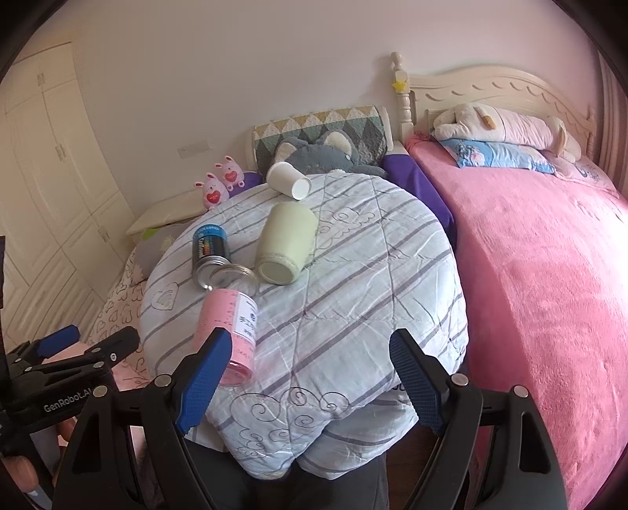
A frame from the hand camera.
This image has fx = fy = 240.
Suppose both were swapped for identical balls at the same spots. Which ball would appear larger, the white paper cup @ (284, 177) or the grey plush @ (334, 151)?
The white paper cup.
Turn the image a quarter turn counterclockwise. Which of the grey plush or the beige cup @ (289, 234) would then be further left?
The grey plush.
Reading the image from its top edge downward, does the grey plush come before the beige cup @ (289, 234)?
Yes.
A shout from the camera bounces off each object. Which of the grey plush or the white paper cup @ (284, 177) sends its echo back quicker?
The white paper cup.
